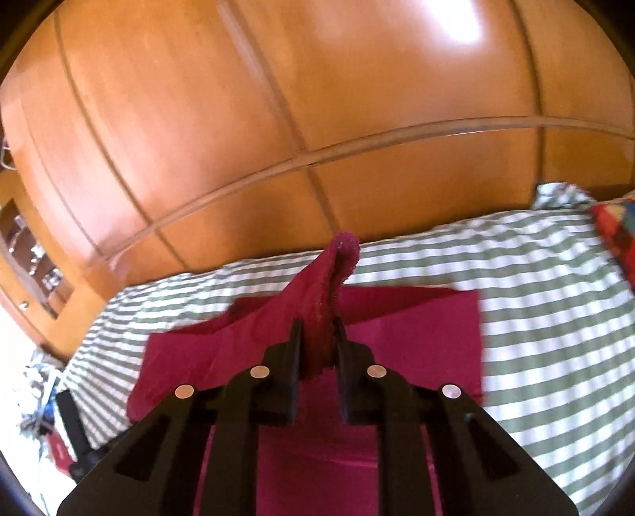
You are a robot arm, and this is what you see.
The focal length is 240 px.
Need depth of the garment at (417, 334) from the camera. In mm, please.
Approximately 206 millimetres
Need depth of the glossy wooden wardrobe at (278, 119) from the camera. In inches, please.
Approximately 11.6 inches
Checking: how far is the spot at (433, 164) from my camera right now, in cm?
Approximately 30.0 centimetres
